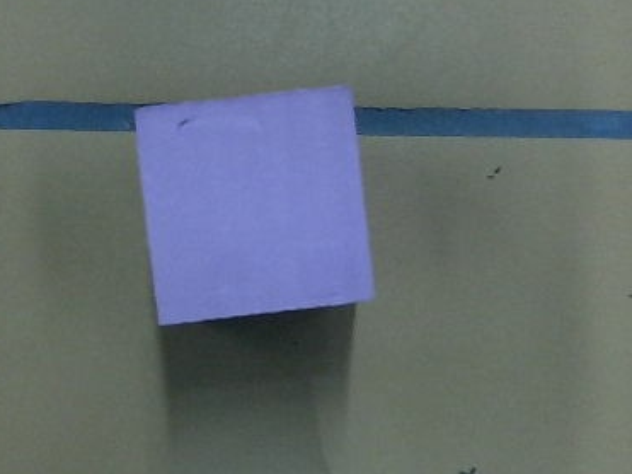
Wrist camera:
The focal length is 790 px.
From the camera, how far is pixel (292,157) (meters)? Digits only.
0.215
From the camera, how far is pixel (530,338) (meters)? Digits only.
0.275
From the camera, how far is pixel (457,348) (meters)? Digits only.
0.274
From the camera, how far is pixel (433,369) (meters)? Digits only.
0.273
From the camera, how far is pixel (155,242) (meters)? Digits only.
0.214
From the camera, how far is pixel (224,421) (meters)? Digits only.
0.271
